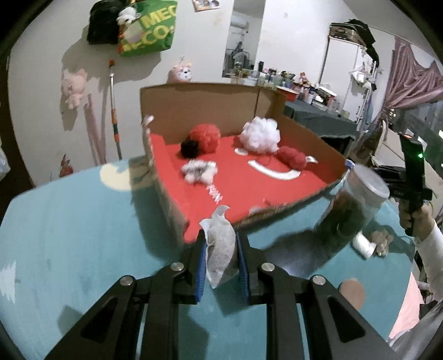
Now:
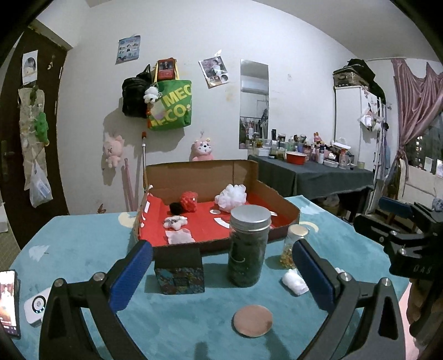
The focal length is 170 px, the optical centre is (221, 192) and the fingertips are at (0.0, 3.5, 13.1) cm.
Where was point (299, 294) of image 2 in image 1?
[367, 257]
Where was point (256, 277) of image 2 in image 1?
[342, 246]
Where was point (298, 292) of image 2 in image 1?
[366, 254]
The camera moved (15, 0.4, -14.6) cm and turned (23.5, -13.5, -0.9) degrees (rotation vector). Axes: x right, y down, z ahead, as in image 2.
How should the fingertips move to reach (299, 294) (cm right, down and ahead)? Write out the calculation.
In image 1: (367, 257)
Lens distortion: too large to triangulate
Estimated depth ~ 21.5 cm
Right of the camera ~ 12.4 cm
Down from the camera ~ 16.4 cm
From the fingertips = (right, down, depth) - fingertips = (12.4, 16.4, 21.5) - (0.0, 3.5, 13.1) = (12.4, 12.9, 8.4) cm
Is that point where the fingertips would close? no
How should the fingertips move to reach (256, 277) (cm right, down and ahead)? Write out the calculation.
In image 1: (342, 246)
Lens distortion: too large to triangulate
Estimated depth ~ 24.6 cm
Right of the camera ~ 5.6 cm
Down from the camera ~ 13.8 cm
From the fingertips = (right, down, depth) - fingertips = (5.6, 13.8, 24.6) - (0.0, 3.5, 13.1) = (5.6, 10.3, 11.5) cm
Is that point where the fingertips would close? no
